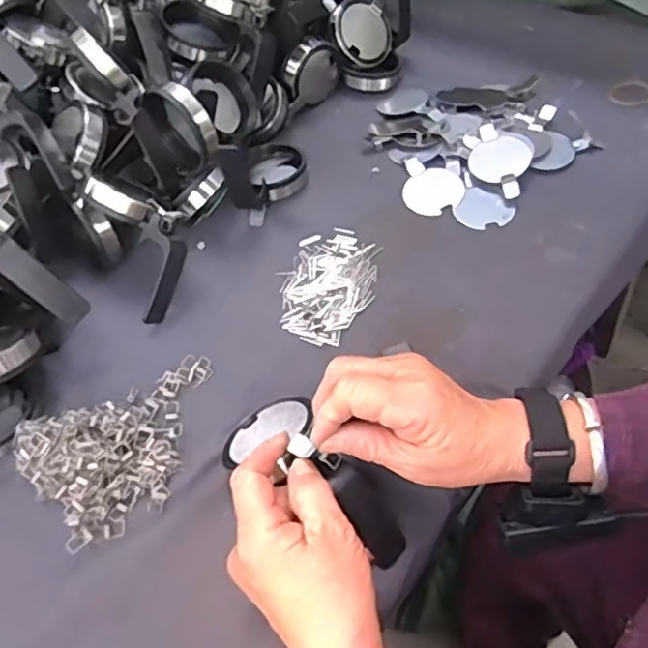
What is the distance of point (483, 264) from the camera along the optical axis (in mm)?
504

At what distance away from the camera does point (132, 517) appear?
412 millimetres

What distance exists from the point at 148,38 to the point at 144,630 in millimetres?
489

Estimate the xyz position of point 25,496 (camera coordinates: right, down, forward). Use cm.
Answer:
(-19.8, 11.6, 43.0)

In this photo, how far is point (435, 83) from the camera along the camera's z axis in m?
0.71

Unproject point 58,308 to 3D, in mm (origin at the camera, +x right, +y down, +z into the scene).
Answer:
(-187, -11, 459)

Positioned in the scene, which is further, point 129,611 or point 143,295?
point 143,295

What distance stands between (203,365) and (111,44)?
1.052 ft

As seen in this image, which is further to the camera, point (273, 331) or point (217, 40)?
point (217, 40)

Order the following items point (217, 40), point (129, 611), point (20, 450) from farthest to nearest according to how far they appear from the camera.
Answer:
point (217, 40) > point (20, 450) > point (129, 611)

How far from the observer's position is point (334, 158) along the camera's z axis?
0.62 m

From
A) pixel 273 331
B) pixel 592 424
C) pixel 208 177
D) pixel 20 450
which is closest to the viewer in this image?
pixel 592 424

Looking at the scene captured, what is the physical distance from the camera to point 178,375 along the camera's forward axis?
47.3 centimetres

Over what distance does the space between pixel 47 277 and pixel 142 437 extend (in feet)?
0.43

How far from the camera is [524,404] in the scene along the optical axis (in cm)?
36.7

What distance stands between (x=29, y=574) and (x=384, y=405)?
0.25 metres

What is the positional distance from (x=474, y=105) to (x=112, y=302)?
1.299ft

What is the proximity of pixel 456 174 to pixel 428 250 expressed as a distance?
99mm

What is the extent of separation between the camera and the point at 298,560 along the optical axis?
0.31 metres

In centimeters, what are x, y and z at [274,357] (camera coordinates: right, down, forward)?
(-3.6, 2.6, 48.4)

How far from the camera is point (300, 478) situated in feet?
1.14

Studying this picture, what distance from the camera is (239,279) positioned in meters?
0.54

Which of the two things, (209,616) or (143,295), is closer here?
(209,616)
